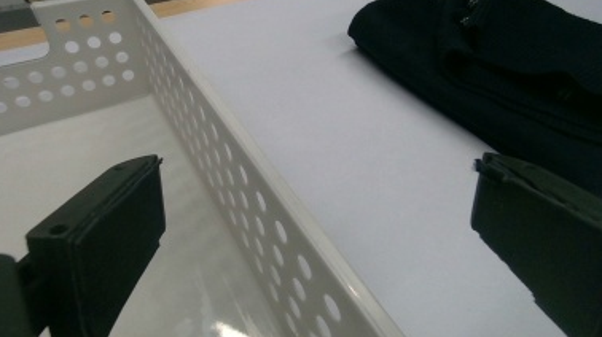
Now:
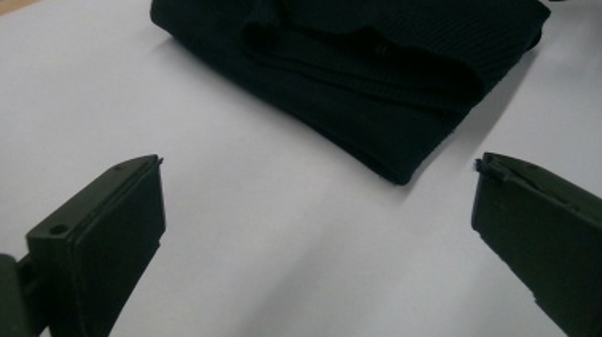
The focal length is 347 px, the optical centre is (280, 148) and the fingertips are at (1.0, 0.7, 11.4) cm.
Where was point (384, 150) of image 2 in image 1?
[575, 175]
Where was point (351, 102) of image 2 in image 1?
[540, 131]
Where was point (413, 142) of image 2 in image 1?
out of view
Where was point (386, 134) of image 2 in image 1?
[576, 162]
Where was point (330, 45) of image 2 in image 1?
[513, 81]
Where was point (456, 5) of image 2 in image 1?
out of view
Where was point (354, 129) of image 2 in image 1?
[544, 153]
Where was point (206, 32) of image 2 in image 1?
[404, 50]
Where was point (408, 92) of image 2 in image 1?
[595, 133]
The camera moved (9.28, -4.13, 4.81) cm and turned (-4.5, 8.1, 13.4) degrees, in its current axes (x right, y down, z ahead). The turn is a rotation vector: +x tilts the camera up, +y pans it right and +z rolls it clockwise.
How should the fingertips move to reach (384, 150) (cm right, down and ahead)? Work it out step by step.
Same point in image 1: (575, 175)
Lens distortion: small
Without the rotation = (575, 175) rotated by (4.5, -8.1, -13.4) degrees = (496, 89)
Parallax in x = 496 - 384 = 112 px
Pixels from centre = 496 - 280 = 216 px
Depth = (focal length · move right - pixels from centre · move ahead) / parallax = (347 · 9.28 - 216 · 4.81) / 112 = (3220.16 - 1038.96) / 112 = 2181.2 / 112 = 19.5 cm
Right of the camera = (x - centre x) · depth / focal length = (384 - 280) · 19.5 / 347 = 5.8 cm
Down from the camera = (y - centre y) · depth / focal length = (150 - 148) · 19.5 / 347 = 0.1 cm
Offset = (right, down, depth) - fingertips = (5.8, 0.1, 19.5) - (1.0, 0.7, 11.4) = (4.8, -0.6, 8.1) cm
If I closed now, would that point be between the fingertips? no
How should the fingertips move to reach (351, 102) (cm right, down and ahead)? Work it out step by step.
Same point in image 1: (540, 131)
Lens distortion: small
Without the rotation = (540, 131) rotated by (4.5, -8.1, -13.4) degrees = (461, 56)
Parallax in x = 461 - 351 = 110 px
Pixels from centre = 461 - 280 = 181 px
Depth = (focal length · move right - pixels from centre · move ahead) / parallax = (347 · 9.28 - 181 · 4.81) / 110 = (3220.16 - 870.61) / 110 = 2349.55 / 110 = 21.4 cm
Right of the camera = (x - centre x) · depth / focal length = (351 - 280) · 21.4 / 347 = 4.4 cm
Down from the camera = (y - centre y) · depth / focal length = (102 - 148) · 21.4 / 347 = -2.8 cm
Offset = (right, down, depth) - fingertips = (4.4, -2.8, 21.4) - (1.0, 0.7, 11.4) = (3.4, -3.5, 10.0) cm
If I closed now, would that point be between the fingertips? no
